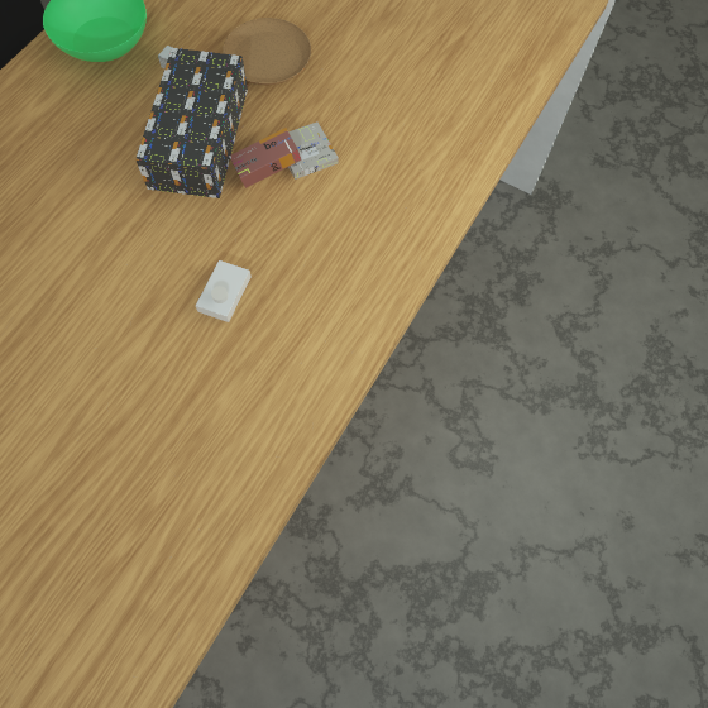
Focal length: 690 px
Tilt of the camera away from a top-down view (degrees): 23
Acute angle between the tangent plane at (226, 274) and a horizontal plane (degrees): 0
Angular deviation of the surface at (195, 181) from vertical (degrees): 0
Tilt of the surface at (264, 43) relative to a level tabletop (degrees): 0
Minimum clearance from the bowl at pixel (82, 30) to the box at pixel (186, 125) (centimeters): 8.5
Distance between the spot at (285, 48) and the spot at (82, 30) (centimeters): 36.7
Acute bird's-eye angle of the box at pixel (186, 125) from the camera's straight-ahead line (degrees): 4
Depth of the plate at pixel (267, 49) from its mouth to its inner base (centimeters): 1.5
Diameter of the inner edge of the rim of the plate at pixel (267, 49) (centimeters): 15.4
